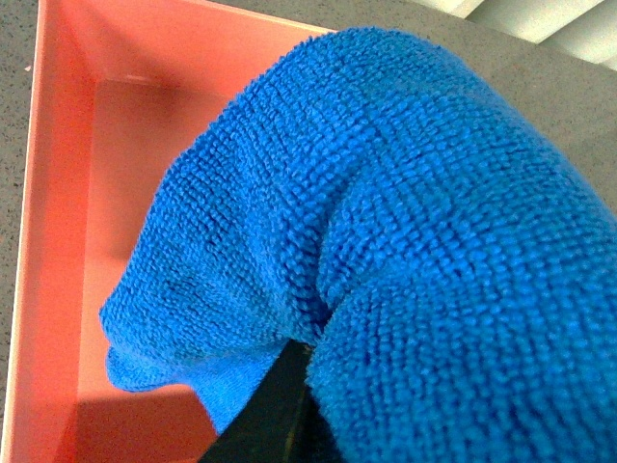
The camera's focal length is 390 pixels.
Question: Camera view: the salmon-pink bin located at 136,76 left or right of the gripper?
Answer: left

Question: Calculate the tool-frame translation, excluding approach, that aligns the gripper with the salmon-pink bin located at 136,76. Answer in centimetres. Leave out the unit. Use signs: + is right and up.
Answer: (-14.7, 2.8)

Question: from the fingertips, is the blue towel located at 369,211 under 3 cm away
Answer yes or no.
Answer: no

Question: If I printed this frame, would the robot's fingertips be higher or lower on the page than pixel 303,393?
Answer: higher

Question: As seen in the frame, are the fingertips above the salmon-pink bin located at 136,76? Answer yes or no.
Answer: no

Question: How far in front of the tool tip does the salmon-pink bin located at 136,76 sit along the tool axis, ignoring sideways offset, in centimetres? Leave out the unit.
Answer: 25.1

